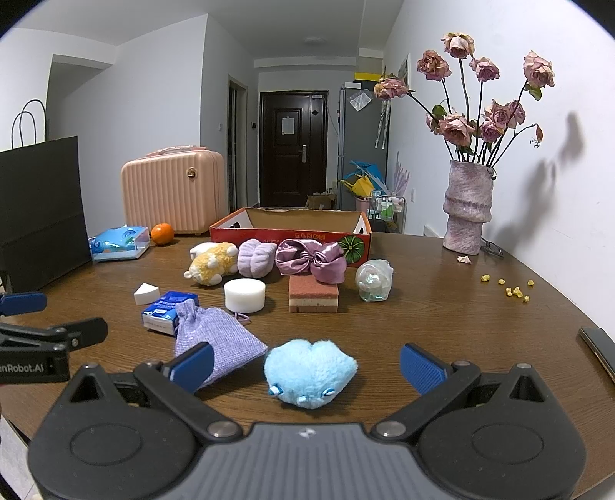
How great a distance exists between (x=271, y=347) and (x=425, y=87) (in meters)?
1.943

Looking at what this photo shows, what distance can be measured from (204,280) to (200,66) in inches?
120.18

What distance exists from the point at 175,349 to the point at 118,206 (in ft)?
11.970

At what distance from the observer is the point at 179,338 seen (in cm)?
29.8

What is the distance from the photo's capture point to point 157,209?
2.408 feet

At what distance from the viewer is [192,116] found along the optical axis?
99.49 inches

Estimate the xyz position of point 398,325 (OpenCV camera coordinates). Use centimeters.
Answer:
(12.8, 6.8, 38.9)

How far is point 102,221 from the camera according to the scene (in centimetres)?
307.4

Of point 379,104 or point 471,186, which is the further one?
point 379,104

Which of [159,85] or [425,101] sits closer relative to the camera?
[425,101]

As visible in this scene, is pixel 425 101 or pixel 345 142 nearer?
pixel 425 101

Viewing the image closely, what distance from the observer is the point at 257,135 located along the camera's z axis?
15.159ft

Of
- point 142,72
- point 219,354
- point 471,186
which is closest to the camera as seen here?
point 219,354

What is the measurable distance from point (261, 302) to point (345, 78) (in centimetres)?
506.0

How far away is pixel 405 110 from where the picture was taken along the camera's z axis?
2073 mm

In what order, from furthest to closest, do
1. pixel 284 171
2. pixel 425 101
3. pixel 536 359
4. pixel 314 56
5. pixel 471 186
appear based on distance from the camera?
pixel 284 171 > pixel 314 56 > pixel 425 101 > pixel 471 186 > pixel 536 359

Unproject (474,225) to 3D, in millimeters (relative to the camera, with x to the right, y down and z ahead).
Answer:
(438, -139, 656)

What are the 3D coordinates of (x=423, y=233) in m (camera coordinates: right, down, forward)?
(0.725, -0.280, 1.685)

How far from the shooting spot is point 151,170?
0.686m

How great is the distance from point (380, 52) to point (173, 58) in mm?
2629

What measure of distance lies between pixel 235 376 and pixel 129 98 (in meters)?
3.699

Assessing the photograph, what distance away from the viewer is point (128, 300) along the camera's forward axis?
1.403ft

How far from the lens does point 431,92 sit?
138.4 cm
